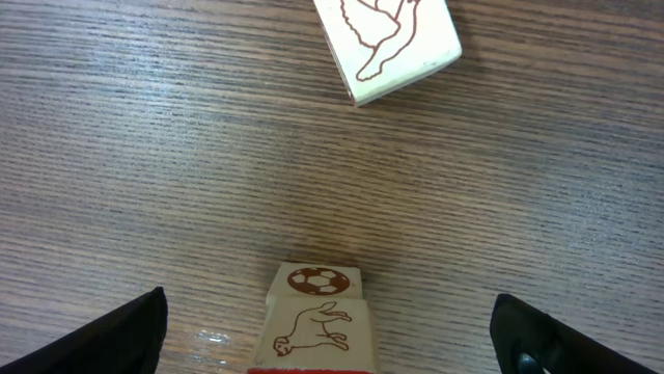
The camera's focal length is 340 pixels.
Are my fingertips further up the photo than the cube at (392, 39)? no
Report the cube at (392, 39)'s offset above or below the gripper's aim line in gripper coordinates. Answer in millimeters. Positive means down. -69
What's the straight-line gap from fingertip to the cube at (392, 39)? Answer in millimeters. 76
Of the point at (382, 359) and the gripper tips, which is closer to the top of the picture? the gripper tips
